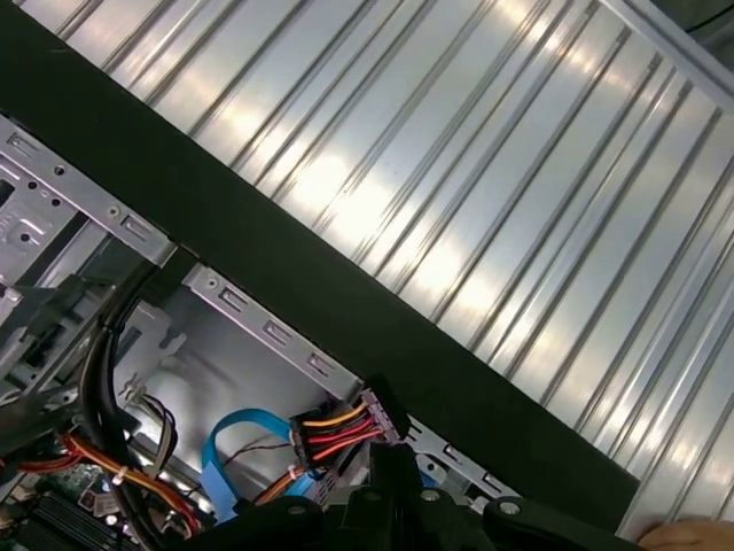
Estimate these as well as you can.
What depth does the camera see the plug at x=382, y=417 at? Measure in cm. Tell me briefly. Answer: From where the picture was taken, the plug at x=382, y=417 is about 17.2 centimeters away.
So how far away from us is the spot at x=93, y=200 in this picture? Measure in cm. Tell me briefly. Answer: The spot at x=93, y=200 sits 17.7 centimeters from the camera.
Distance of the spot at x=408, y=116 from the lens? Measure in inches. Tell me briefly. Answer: In this image, the depth of the spot at x=408, y=116 is roughly 15.2 inches.
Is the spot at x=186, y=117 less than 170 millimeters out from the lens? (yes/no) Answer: no
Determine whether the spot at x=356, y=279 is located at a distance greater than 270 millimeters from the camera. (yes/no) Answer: no
